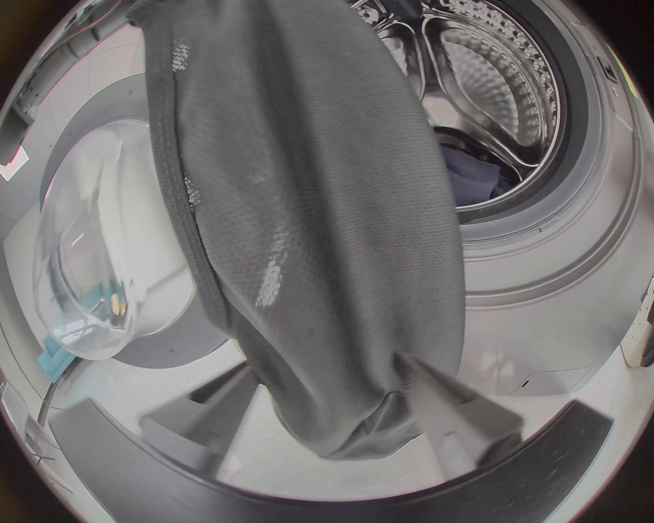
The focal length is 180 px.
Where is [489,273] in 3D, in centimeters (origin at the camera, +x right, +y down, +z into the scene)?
(15.4, 1.3, 13.2)

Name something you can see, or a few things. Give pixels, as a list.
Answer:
- hanging cloth [306, 203]

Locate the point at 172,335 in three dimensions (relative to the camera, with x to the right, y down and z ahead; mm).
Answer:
(-201, 98, 174)

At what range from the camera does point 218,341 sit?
8.64 inches

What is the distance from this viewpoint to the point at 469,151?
0.262 metres

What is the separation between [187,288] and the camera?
178 mm

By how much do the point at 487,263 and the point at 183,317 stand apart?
338 mm

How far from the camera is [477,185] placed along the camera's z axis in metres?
0.170

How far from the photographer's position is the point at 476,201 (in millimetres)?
171

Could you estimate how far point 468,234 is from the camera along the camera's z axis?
0.127 metres

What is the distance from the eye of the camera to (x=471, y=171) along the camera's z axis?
18.5cm

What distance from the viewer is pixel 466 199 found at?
184 mm
